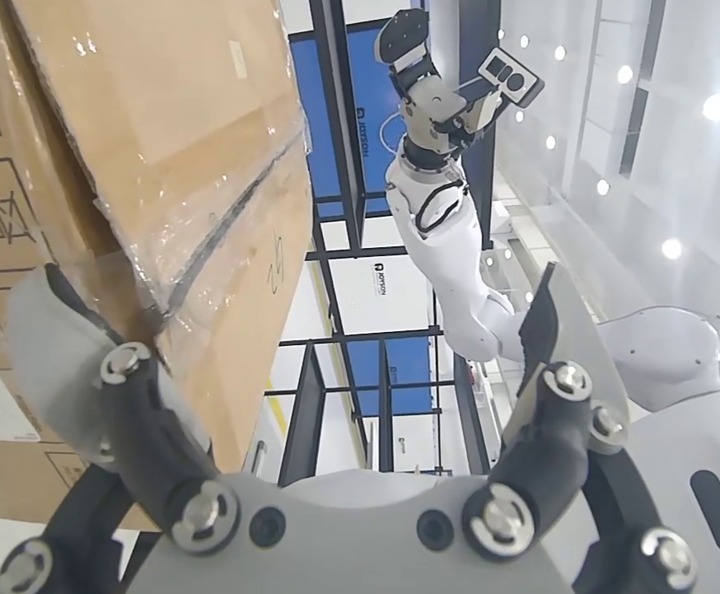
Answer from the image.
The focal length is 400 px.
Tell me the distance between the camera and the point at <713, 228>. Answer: 3.346 m
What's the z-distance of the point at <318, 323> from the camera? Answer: 3.538 m
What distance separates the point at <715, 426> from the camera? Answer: 0.376 m
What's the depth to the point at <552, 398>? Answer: 0.079 m
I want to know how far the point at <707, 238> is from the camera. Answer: 3.436 m
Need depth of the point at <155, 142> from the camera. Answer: 0.128 m
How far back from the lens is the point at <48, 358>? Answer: 0.076 m
